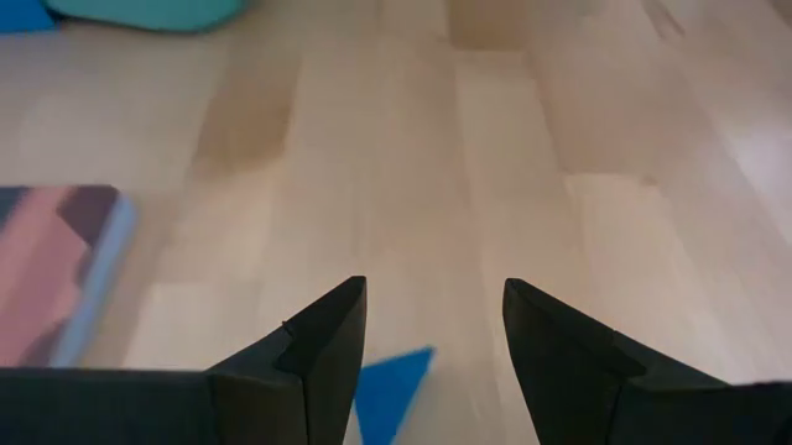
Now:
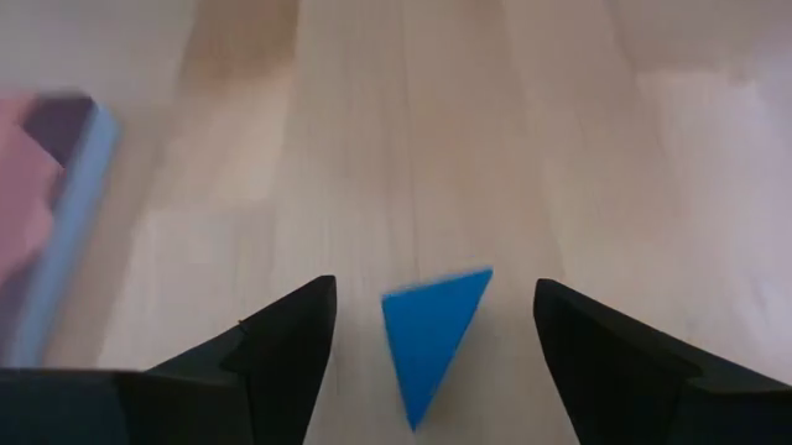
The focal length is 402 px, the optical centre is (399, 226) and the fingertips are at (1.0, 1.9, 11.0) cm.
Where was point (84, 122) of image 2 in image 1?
[110, 209]
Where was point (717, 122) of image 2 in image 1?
[628, 222]
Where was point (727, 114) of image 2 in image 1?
[636, 214]
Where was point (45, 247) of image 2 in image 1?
[70, 318]
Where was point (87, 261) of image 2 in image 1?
[102, 329]
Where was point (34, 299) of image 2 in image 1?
[57, 363]
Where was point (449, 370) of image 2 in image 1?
[399, 432]
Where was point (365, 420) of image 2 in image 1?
out of view
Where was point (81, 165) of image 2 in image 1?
[105, 245]
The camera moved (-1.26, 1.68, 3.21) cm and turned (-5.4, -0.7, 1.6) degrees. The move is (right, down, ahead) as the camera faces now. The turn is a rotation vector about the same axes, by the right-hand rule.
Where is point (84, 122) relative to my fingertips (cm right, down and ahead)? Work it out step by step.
Match in image 1: (110, 209)
Lens distortion: small
Without the rotation = (110, 209) rotated by (5.4, 0.7, -1.6) degrees = (114, 179)
Parallax in y = 179 - 122 = 57 px
Pixels from centre = 179 - 226 = -47 px
Depth = (focal length · move down - pixels from centre · move ahead) / parallax = (402 · 1.68 - (-47) · 3.21) / 57 = (675.36 - (-150.87)) / 57 = 826.23 / 57 = 14.5 cm
Right of the camera = (x - centre x) · depth / focal length = (84 - 399) · 14.5 / 402 = -11.4 cm
Down from the camera = (y - centre y) · depth / focal length = (122 - 226) · 14.5 / 402 = -3.8 cm
Offset = (right, down, depth) - fingertips = (-11.4, -3.8, 14.5) - (1.0, 1.9, 11.0) = (-12.4, -5.7, 3.5) cm
Is that point where the fingertips would close? no
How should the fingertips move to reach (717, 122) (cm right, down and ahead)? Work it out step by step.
Match in image 1: (628, 222)
Lens distortion: small
Without the rotation = (628, 222) rotated by (5.4, 0.7, -1.6) degrees = (635, 177)
Parallax in x = 635 - 717 = -82 px
Pixels from centre = 635 - 399 = 236 px
Depth = (focal length · move right - pixels from centre · move ahead) / parallax = (402 · (-1.26) - 236 · 3.21) / (-82) = (-506.52 - 757.56) / (-82) = -1264.08 / (-82) = 15.4 cm
Right of the camera = (x - centre x) · depth / focal length = (717 - 399) · 15.4 / 402 = 12.2 cm
Down from the camera = (y - centre y) · depth / focal length = (122 - 226) · 15.4 / 402 = -4.0 cm
Offset = (right, down, depth) - fingertips = (12.2, -4.0, 15.4) - (1.0, 1.9, 11.0) = (11.2, -5.9, 4.4) cm
Is that point where the fingertips would close? no
